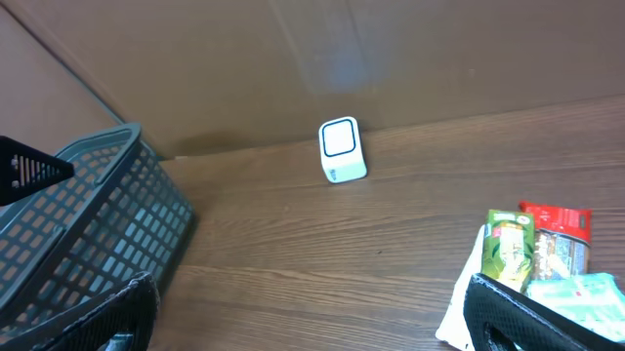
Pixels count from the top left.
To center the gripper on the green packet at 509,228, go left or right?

right

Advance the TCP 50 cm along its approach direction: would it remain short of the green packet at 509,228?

no

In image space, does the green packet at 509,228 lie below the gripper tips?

no

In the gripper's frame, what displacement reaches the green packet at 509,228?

right: 26.5 cm, down: 17.0 cm, forward: 28.3 cm

